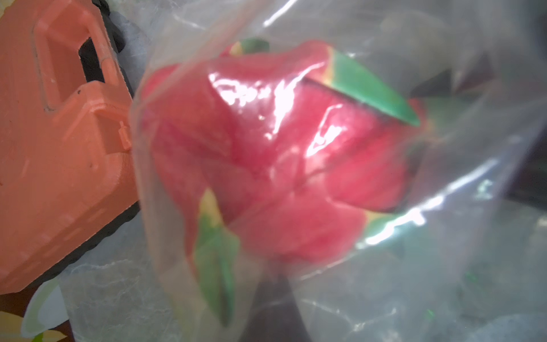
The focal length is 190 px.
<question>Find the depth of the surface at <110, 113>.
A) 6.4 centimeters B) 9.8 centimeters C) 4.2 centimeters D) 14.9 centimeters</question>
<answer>D) 14.9 centimeters</answer>
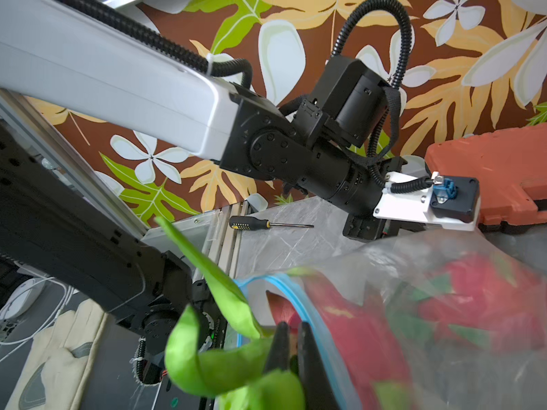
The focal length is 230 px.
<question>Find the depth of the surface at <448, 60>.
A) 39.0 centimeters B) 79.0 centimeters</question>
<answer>A) 39.0 centimeters</answer>
